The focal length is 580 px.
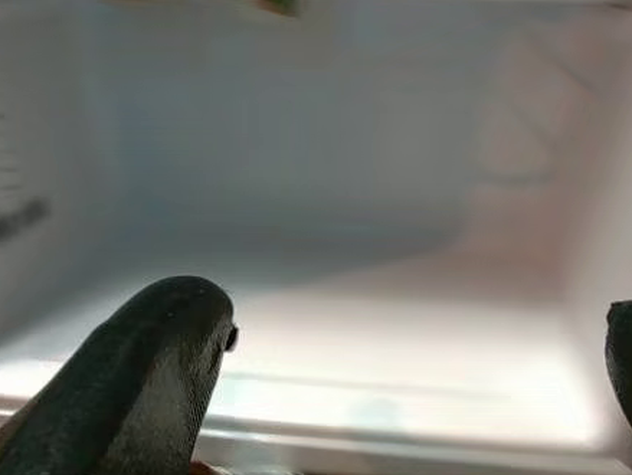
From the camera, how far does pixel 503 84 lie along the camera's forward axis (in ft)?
1.192

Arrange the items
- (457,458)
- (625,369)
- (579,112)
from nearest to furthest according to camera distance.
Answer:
(625,369)
(457,458)
(579,112)

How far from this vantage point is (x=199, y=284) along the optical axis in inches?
3.68

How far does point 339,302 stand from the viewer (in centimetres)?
36.8

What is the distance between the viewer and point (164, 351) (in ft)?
0.245

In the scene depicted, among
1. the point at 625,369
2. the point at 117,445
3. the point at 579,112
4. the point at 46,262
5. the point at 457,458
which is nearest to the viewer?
the point at 117,445

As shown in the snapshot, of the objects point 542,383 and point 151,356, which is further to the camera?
point 542,383

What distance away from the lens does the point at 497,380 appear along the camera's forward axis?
29.5 cm

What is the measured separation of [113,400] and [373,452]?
22.5 cm

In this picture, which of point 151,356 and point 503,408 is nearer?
point 151,356

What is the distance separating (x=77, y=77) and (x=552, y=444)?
0.365m

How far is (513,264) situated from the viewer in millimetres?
387

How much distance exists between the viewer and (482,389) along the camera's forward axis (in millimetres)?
292

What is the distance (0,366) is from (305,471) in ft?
0.597

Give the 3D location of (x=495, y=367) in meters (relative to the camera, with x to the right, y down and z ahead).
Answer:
(0.097, 0.070, 0.304)

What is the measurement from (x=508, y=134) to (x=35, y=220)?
0.307 meters

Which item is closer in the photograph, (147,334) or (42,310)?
(147,334)

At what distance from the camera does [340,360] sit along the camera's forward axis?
1.051 ft

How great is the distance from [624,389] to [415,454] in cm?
19.1

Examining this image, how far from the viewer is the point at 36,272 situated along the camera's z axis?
1.248 feet

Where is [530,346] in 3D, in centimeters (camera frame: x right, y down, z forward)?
(12.0, 6.1, 31.4)

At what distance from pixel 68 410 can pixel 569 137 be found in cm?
34.3

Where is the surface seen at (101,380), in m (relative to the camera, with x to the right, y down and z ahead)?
(-0.024, 0.016, 0.066)
